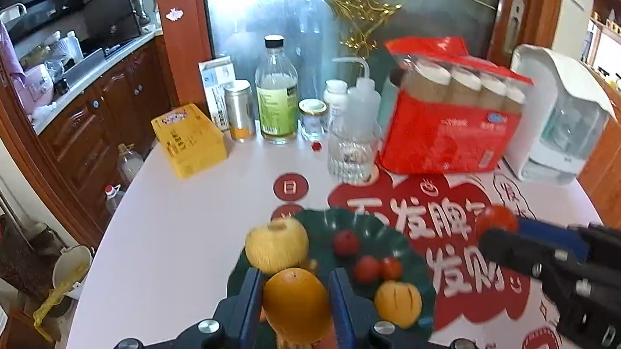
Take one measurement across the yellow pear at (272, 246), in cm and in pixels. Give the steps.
Actual size ≈ 7.1 cm
Edge pixels: (245, 253), (308, 239)
Size in pixels = √((308 − 245)² + (253 − 239)²) = 65 px
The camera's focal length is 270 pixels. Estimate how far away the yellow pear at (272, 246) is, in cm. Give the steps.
Distance from the camera = focal length × actual size / size in pixels = 270 × 7.1 / 65 = 29.5 cm
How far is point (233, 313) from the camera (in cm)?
9.0
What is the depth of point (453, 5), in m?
0.354
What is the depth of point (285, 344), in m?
0.241
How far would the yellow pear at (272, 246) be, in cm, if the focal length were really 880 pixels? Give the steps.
Distance from the camera = focal length × actual size / size in pixels = 880 × 7.1 / 65 = 96.1 cm
